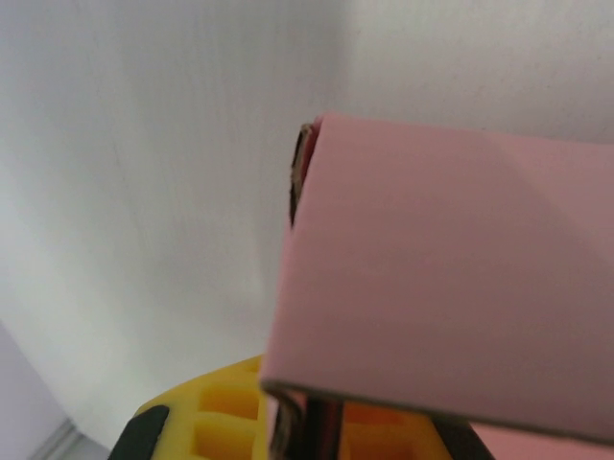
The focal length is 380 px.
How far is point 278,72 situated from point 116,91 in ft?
0.25

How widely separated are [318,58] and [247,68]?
2.6 centimetres

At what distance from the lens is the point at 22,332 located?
0.43m

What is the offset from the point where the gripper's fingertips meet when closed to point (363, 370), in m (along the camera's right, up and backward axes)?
(0.006, 0.016, 0.042)

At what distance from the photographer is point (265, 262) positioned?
17.1cm

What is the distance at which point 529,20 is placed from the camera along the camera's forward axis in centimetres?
8.4

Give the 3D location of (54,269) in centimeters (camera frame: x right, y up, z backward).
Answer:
(-19.1, -3.0, -28.5)

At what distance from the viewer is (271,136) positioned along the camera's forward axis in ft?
0.43

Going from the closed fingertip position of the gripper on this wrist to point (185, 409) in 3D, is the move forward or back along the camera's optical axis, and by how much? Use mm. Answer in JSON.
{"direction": "back", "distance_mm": 29}

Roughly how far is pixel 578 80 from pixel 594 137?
0.049ft

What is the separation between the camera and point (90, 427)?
56.5 cm

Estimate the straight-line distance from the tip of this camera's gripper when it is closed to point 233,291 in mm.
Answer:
110

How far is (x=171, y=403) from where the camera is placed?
65 mm

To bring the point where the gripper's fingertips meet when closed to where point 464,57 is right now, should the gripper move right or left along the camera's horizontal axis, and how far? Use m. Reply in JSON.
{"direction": "right", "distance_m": 0.038}

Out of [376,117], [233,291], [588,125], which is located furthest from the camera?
[233,291]

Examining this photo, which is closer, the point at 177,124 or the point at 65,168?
the point at 177,124

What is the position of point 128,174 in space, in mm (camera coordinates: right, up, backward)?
(-84, 26, -179)

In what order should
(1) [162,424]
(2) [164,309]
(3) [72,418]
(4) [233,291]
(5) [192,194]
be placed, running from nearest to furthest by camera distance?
(1) [162,424] → (5) [192,194] → (4) [233,291] → (2) [164,309] → (3) [72,418]

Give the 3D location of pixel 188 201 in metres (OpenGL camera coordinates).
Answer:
(-0.053, 0.013, -0.171)

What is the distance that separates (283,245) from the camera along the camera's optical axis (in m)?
0.16

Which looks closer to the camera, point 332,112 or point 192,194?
point 332,112

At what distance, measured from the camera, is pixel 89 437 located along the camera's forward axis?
612 mm

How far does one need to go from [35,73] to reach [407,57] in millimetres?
165

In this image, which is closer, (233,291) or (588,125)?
(588,125)

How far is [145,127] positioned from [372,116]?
0.10m

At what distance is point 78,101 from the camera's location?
16.5 centimetres

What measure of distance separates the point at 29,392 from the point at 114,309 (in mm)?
380
